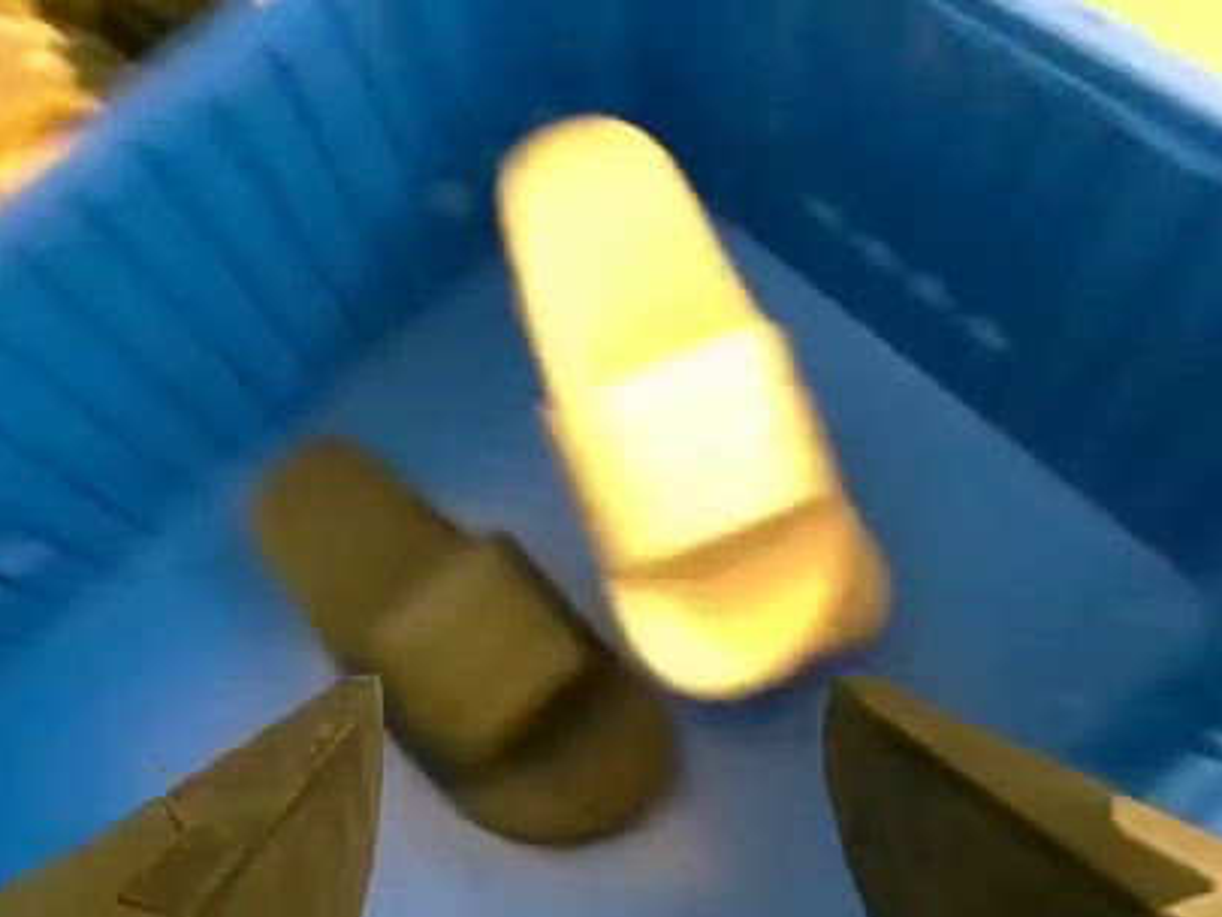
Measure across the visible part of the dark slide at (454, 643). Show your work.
Physical size ≈ 25.8 cm
Endpoints: (280, 461), (631, 827)
Size in the image = √((631 − 280)² + (827 − 461)²) = 507 px
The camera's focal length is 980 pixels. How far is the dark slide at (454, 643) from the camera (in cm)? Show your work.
Depth = focal length × physical size / size in the image = 980 × 25.8 / 507 = 49.9 cm
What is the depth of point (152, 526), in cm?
53.6
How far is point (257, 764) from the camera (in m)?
0.082
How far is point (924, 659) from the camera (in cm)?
43.3
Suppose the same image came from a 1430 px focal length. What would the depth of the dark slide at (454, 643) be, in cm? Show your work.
Depth = focal length × physical size / size in the image = 1430 × 25.8 / 507 = 72.8 cm
